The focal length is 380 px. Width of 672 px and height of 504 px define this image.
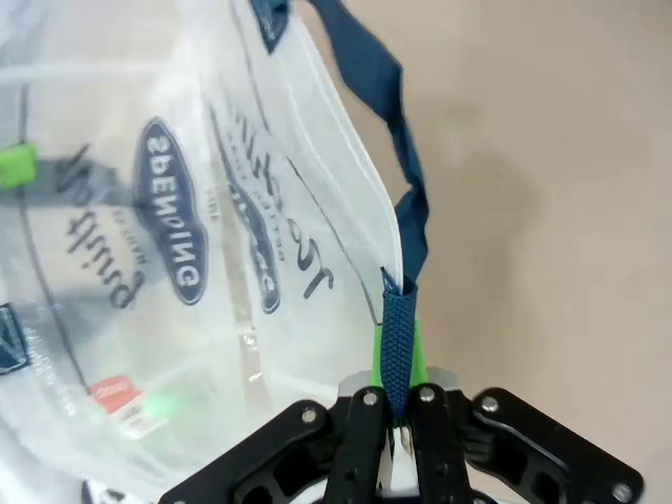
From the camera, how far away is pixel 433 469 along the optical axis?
0.071 metres

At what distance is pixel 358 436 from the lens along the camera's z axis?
3.37 inches

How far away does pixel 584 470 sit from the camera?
6.1 cm

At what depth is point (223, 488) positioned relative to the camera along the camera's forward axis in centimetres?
7.0

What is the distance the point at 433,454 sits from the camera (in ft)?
0.250

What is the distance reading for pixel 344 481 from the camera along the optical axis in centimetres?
7.2

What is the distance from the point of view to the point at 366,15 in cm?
30.6

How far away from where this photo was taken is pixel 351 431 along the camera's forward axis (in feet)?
0.289

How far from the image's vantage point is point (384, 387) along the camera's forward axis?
0.357 feet
